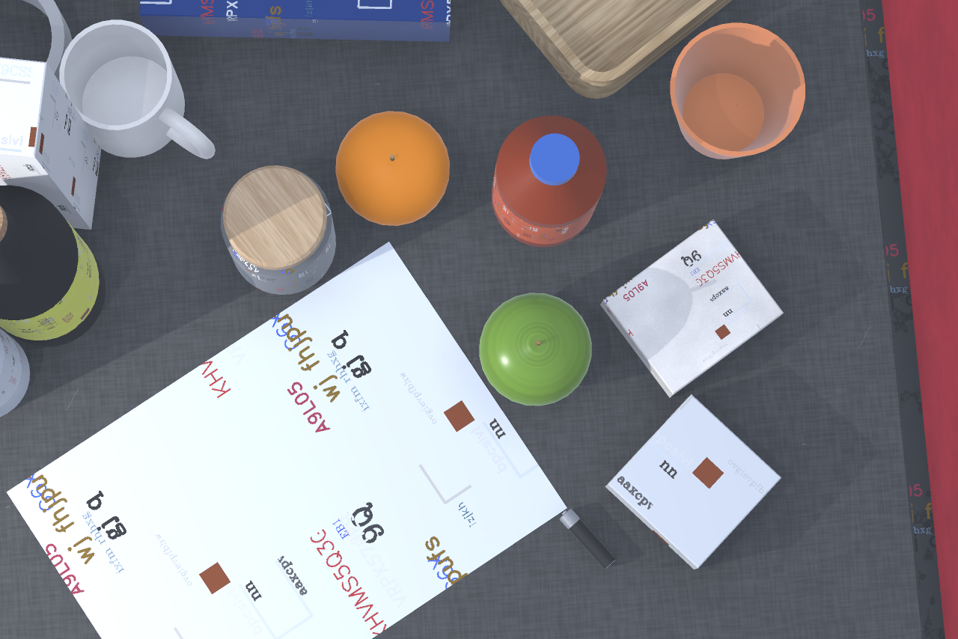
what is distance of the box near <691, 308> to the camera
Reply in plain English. The box near <691, 308> has a depth from the camera of 1.79 metres.
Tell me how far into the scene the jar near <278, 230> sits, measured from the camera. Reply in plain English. The photo places the jar near <278, 230> at a depth of 1.69 metres.
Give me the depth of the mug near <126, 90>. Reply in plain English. The z-distance from the camera to the mug near <126, 90> is 1.82 metres.
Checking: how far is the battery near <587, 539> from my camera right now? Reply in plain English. The scene depth at the battery near <587, 539> is 1.78 metres.
